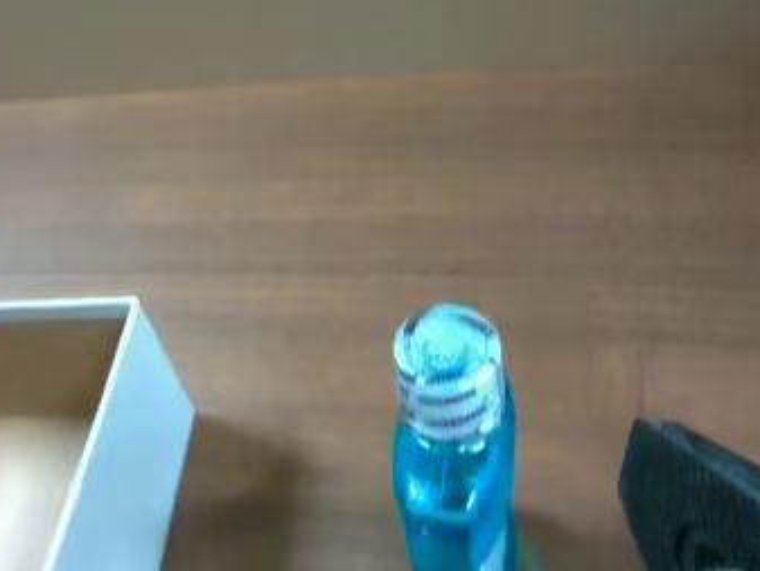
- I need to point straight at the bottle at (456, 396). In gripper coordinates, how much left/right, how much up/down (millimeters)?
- To line the gripper up with the bottle at (456, 396) in its own frame, it should move 46 mm right and 69 mm down.
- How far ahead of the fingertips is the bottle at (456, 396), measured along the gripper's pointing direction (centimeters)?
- To be level with the bottle at (456, 396), the gripper must still advance 9.0 cm.
